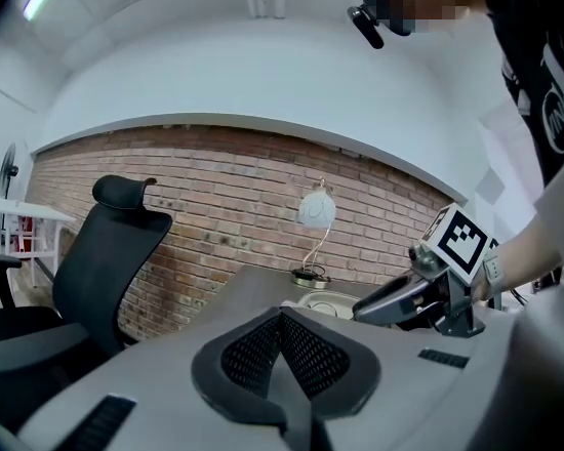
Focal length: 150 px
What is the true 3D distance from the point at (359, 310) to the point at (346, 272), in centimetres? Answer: 61.6
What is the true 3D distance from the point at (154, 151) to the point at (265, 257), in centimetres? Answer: 92.9
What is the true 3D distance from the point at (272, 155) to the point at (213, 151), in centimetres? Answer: 31.9
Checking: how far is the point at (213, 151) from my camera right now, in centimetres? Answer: 75.0
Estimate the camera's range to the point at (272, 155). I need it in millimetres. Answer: 767
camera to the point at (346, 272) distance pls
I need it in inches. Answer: 29.3
